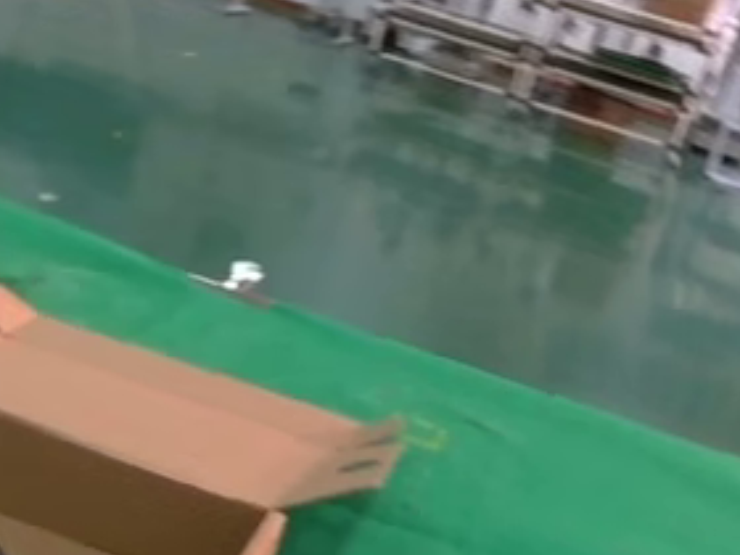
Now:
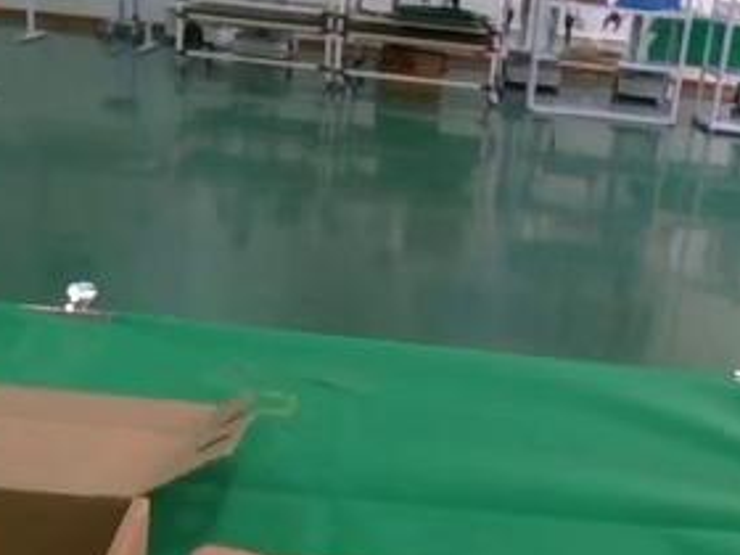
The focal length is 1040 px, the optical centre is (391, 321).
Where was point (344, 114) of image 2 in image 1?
[520, 145]
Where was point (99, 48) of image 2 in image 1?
[295, 33]
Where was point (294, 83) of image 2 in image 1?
[478, 104]
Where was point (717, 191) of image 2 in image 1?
out of view
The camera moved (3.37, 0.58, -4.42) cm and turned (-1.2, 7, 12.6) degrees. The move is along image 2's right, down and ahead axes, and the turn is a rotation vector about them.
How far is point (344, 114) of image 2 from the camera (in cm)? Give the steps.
Same point in image 1: (520, 145)
Lens distortion: small
Without the rotation = (520, 145) rotated by (1.2, -7, -12.6) degrees = (350, 114)
Shift in x = 350 - 344 = 6 px, too small to triangulate
Estimated depth ≈ 530.3 cm
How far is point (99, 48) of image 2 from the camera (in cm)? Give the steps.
Same point in image 1: (295, 33)
Lens distortion: small
Without the rotation = (295, 33) rotated by (1.2, -7, -12.6) degrees = (99, 46)
Shift in y = 46 - 48 = -2 px, too small to triangulate
Estimated depth ≈ 597.3 cm
